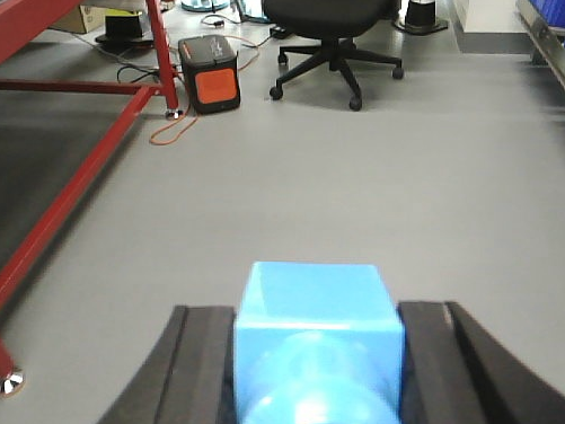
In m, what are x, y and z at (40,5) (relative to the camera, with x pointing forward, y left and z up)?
(1.439, 0.605, 0.520)

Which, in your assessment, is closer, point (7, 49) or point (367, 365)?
point (367, 365)

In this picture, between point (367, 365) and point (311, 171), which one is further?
point (311, 171)

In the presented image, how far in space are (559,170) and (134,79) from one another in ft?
6.29

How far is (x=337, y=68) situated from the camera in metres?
2.49

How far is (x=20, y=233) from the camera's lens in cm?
189.8

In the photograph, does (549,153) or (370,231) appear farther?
(549,153)

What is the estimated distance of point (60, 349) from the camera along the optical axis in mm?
1523

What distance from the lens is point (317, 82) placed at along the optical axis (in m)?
2.62

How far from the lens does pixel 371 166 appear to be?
2066 mm

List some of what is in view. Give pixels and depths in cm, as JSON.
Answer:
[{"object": "blue block", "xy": [320, 314], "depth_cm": 9.9}, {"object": "floor", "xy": [201, 173], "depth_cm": 210.4}]

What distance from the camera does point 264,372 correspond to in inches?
3.66

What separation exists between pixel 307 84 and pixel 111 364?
5.272ft

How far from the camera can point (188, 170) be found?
2.12 m

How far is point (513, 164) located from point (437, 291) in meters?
0.72

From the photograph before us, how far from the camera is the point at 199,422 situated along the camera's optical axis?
8.3 cm

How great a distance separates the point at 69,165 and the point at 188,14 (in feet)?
5.30

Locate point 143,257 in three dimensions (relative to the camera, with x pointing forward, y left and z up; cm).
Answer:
(176.8, 42.6, -14.0)
